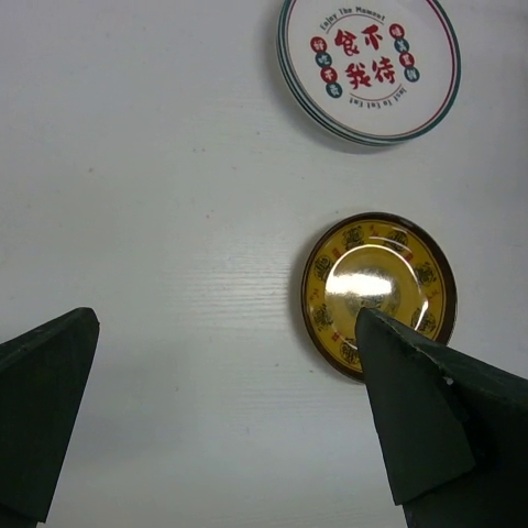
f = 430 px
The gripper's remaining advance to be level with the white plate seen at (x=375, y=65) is 0.305 m.
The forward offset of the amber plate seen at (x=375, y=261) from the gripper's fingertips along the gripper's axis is 0.162 m.
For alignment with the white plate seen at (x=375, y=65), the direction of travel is right.
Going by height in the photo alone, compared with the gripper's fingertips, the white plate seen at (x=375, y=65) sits higher.
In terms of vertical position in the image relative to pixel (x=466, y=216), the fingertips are further down.
